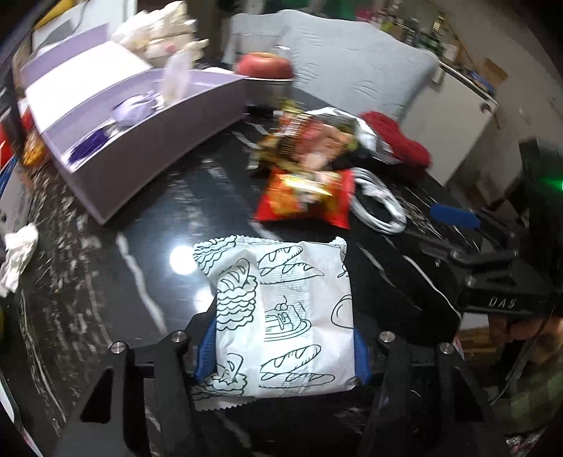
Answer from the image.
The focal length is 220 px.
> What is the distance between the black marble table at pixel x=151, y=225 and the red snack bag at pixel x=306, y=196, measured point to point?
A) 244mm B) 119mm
B) 119mm
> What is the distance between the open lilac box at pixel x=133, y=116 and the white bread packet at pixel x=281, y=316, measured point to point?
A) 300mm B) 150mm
A) 300mm
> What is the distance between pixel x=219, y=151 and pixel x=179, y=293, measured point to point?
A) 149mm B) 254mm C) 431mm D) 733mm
A) 149mm
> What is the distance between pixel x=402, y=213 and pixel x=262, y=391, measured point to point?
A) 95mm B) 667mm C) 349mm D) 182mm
D) 182mm
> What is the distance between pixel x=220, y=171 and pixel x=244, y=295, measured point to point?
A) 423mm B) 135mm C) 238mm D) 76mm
B) 135mm
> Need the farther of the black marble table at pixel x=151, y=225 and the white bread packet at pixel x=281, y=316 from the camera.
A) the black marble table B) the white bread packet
A) the black marble table
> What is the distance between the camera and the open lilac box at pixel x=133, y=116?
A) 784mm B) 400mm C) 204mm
C) 204mm
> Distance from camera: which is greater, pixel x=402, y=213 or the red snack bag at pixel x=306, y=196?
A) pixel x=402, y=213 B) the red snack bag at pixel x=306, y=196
A) pixel x=402, y=213
